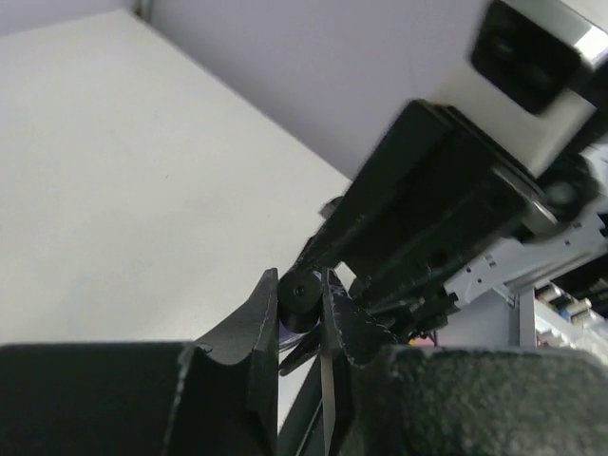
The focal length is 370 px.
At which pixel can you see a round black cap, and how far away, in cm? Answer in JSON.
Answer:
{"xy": [300, 302], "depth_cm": 12.3}

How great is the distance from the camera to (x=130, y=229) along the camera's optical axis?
1.672ft

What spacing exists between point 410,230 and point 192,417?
13.7 cm

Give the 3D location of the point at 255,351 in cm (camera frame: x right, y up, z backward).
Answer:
(-1.0, -2.3, -7.1)

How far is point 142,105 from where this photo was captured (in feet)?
2.082

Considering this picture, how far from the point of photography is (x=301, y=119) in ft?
2.661

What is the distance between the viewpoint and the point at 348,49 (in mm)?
685

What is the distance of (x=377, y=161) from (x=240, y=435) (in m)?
0.125

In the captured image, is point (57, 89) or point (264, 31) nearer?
point (57, 89)

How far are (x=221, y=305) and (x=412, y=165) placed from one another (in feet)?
1.349

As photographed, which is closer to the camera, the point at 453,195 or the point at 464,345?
the point at 453,195

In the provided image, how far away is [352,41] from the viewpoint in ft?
2.208

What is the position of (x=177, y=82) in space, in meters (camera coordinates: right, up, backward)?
(-0.244, 0.287, -0.702)

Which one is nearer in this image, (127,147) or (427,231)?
(427,231)

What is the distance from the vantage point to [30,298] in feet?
1.359

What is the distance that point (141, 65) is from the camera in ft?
2.241

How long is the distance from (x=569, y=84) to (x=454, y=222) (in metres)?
0.059

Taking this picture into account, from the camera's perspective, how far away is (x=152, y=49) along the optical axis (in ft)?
2.356
